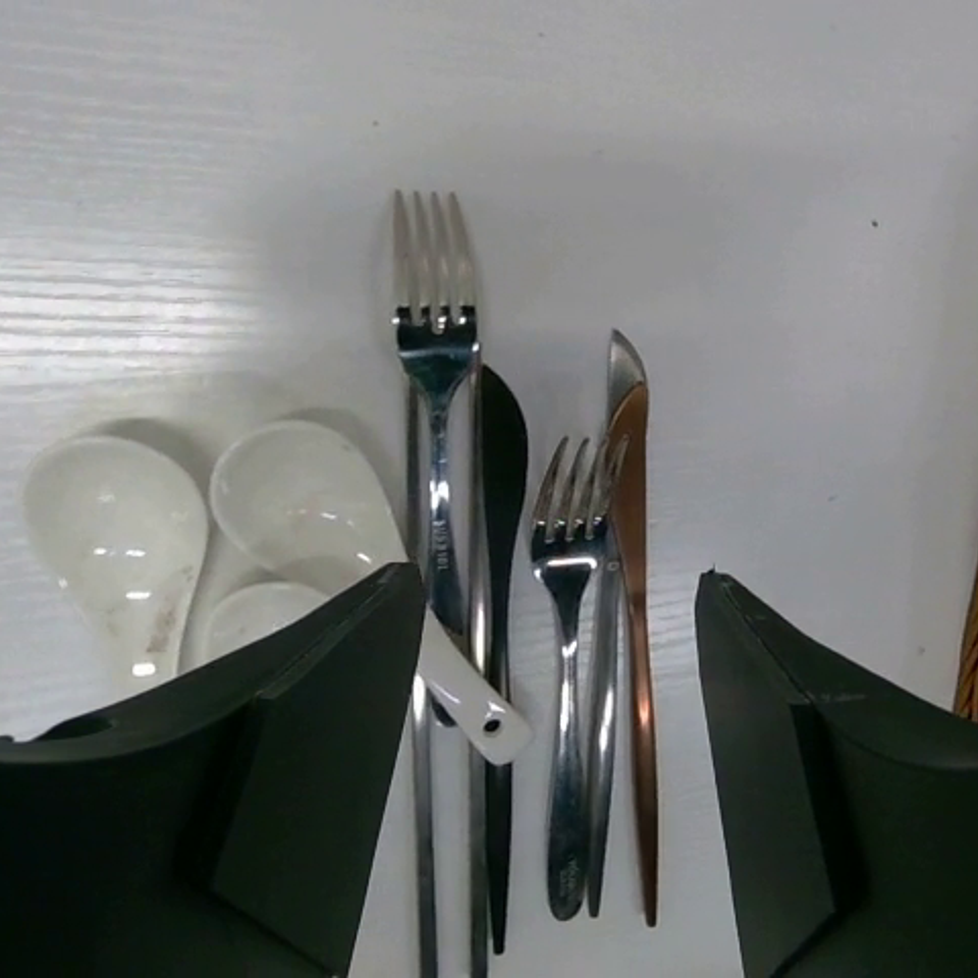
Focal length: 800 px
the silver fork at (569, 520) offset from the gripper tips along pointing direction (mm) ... 79
